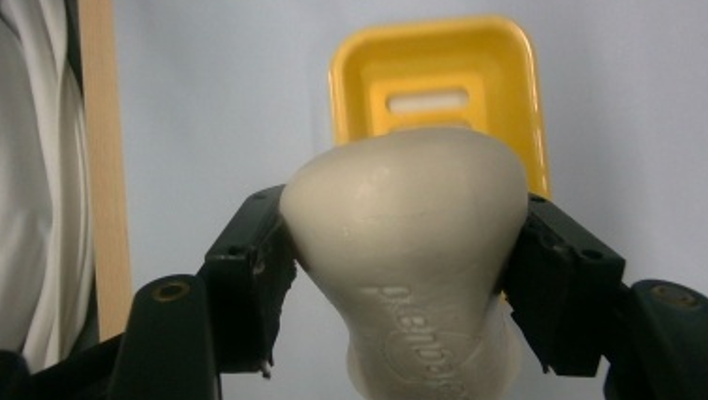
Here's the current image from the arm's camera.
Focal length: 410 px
In terms of distance from the camera, by what margin does the surface at (201, 168) exceed the surface at (588, 361), in centimetres? Just the number.
15
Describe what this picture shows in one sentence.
A black gripper holds a cream-colored bar of soap with raised or pressed lettering, with a yellow slotted dish behind it on a pale surface.
Which one is more distant from the lens: the cream soap bar at pixel (410, 256) or the surface at (491, 29)?
surface at (491, 29)
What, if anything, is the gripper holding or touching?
The gripper is holding a cream-colored bar of soap between its two black fingers.
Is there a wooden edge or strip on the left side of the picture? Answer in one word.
Yes
